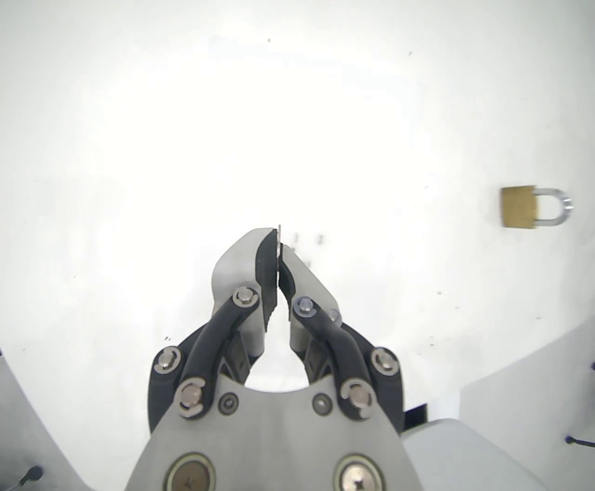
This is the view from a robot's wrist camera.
Operator: distance from the surface at (220,197) to the surface at (422,334)?
Robot: About 262 millimetres
Operator: For the log: distance between the surface at (408,358) and the surface at (511,341)?
Robot: About 155 millimetres
Operator: Is the surface at (75,100) less than 300 millimetres out from the lens? Write 1 for yes and 0 for no.
Robot: 1
Operator: Please report the distance between the lens and the surface at (220,197).
Robot: About 195 millimetres
Operator: In terms of distance from the camera, by what margin does the surface at (426,201) exceed the surface at (209,50)?
Robot: About 47 millimetres
Operator: Camera-to-surface at (422,334) range?
Robot: About 246 millimetres
Operator: The surface at (408,358) is how far from the camera?
Robot: About 248 millimetres
